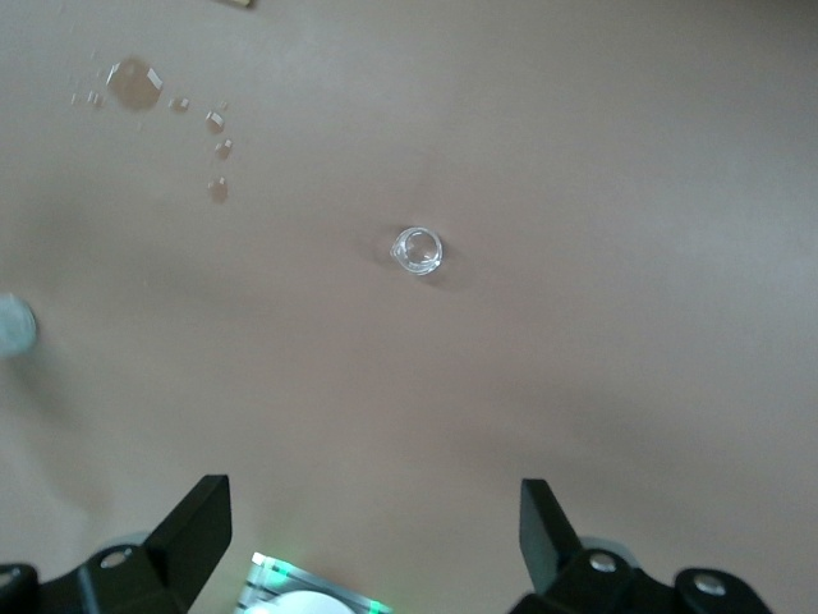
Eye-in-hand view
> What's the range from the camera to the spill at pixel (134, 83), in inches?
21.7 inches.
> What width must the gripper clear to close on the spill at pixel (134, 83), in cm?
6.2 centimeters.
